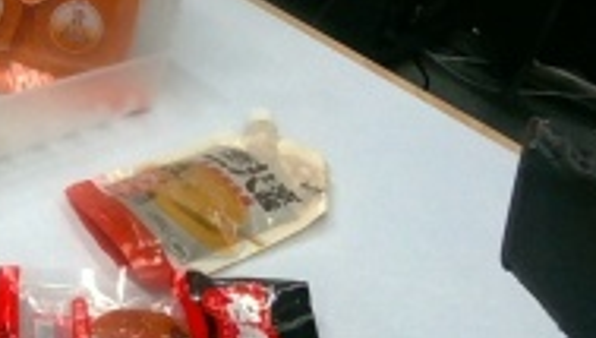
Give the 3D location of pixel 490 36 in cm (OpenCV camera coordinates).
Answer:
(54.9, -39.2, 212.3)

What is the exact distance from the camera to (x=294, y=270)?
15.46 inches

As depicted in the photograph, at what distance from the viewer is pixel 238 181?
41.5 cm

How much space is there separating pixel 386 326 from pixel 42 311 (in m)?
0.178

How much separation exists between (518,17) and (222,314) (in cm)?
176.4

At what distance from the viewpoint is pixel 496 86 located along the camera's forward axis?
6.916 feet

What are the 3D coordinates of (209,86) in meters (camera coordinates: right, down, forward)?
(-0.069, -0.063, 0.525)

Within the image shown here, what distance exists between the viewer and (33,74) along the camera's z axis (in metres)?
0.448

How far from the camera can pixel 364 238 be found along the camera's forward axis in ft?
1.414

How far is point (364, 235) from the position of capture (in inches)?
17.04

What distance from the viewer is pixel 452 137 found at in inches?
21.91

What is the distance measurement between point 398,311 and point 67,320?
0.181m

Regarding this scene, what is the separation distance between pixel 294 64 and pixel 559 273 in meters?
0.508

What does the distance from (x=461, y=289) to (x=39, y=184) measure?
251mm

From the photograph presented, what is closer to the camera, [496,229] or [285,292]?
[285,292]

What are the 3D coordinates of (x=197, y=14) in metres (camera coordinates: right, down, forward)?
(-0.094, -0.143, 0.623)

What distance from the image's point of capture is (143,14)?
465 millimetres

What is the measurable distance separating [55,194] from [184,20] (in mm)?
272

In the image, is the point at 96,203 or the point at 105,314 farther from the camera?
the point at 96,203

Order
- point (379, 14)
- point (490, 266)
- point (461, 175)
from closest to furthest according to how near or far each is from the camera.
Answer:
point (490, 266)
point (461, 175)
point (379, 14)

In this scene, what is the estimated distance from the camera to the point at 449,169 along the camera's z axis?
0.519m

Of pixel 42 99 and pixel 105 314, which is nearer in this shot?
pixel 105 314

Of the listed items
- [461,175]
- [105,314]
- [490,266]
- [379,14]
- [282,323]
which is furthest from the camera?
[379,14]
